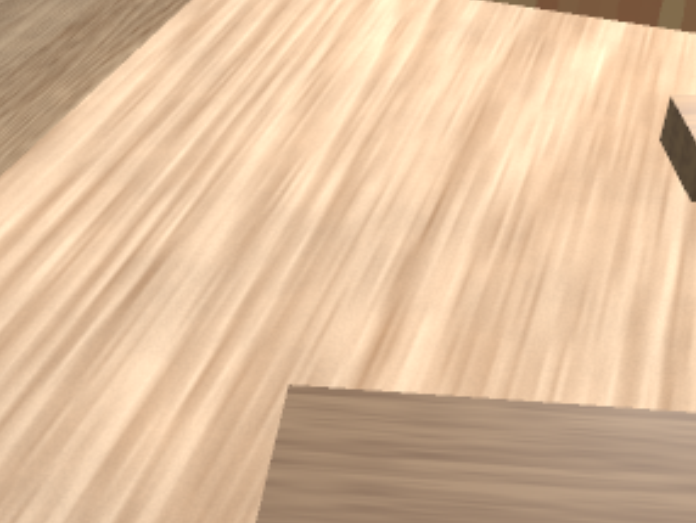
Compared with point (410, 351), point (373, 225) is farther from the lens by 3cm.
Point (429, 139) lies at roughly 27cm from the camera.
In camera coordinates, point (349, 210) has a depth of 25cm.
